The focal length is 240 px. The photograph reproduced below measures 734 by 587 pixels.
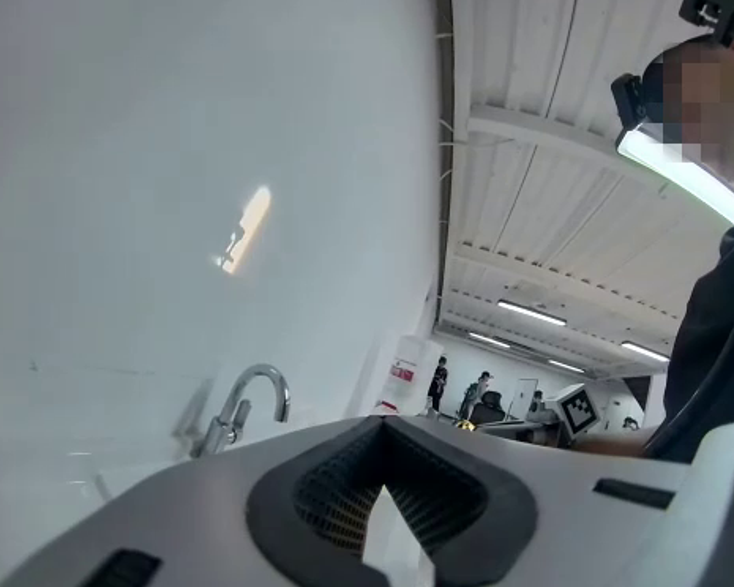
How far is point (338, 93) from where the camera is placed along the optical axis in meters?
0.54

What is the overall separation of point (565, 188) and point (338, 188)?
83.01 inches

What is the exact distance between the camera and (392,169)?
1.01 meters

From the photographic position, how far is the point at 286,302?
63.4 centimetres

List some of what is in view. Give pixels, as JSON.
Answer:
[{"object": "faucet", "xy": [242, 409]}]

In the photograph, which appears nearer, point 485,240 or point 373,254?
point 373,254

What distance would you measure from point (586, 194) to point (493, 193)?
2.889ft

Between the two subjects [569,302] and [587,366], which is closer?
[569,302]

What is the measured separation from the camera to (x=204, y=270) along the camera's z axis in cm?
39.1

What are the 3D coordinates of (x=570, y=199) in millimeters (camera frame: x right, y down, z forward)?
(1828, -880, 1659)

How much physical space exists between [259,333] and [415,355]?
3.142ft

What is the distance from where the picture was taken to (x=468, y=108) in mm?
1263

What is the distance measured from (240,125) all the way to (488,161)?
211.7cm

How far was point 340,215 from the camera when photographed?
758mm

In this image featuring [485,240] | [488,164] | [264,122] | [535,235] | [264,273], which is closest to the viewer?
[264,122]

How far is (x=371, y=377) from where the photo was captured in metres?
1.79

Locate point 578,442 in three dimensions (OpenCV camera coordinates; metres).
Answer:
(0.297, 0.211, 0.227)

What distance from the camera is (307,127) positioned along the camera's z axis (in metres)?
0.49
